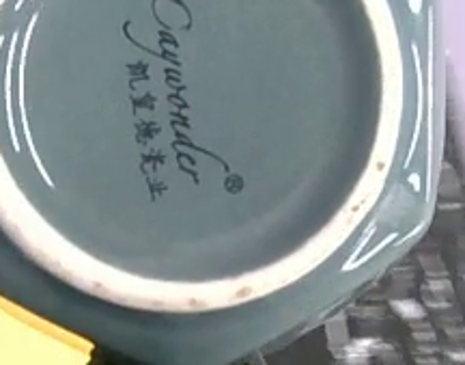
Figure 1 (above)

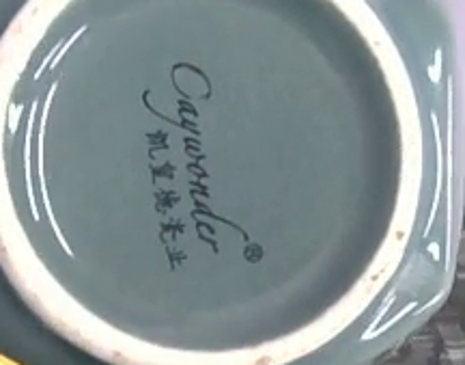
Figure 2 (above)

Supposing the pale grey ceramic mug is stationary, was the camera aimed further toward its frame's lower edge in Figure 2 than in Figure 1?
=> no
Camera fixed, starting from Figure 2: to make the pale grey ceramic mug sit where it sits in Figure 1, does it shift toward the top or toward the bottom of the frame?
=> toward the top
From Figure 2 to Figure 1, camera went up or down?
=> down
